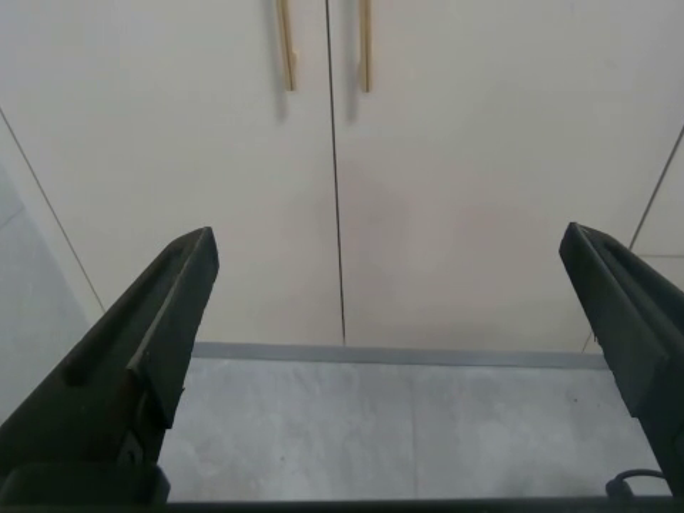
I'm trying to tell which is farther from the camera, the point at column 221, row 118 or the point at column 260, row 262.
The point at column 260, row 262
Determine whether the point at column 106, row 242 or the point at column 334, row 421 is closer to the camera.
The point at column 106, row 242
In this picture, how far from the camera is the point at column 500, row 255? No need to be exact.
About 65 cm
I need to know which of the point at column 419, row 485 and the point at column 328, row 131 is farther from the camera.
The point at column 419, row 485
What is the Euclidean distance between the point at column 328, row 131 and the point at column 419, row 485? No need to be exact.
About 55 cm
